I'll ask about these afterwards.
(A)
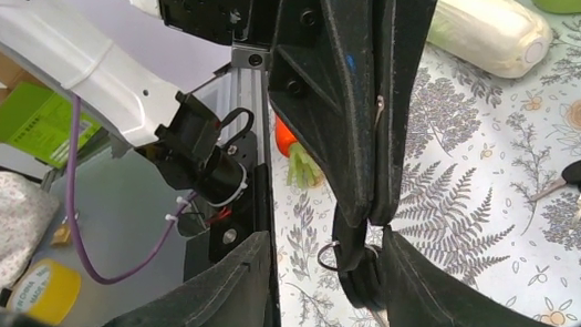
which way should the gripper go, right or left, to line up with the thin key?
Right.
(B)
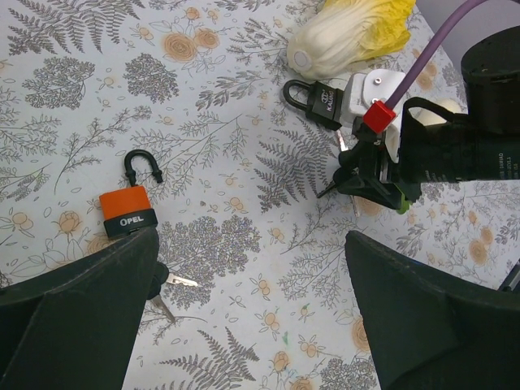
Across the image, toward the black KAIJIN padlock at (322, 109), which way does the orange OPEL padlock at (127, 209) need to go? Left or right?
Right.
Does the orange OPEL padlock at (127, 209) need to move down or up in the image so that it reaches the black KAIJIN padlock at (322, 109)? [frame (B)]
Up.
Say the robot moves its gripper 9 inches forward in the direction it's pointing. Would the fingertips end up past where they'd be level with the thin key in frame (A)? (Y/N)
Y.
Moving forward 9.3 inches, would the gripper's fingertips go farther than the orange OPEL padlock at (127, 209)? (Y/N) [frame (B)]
Y.
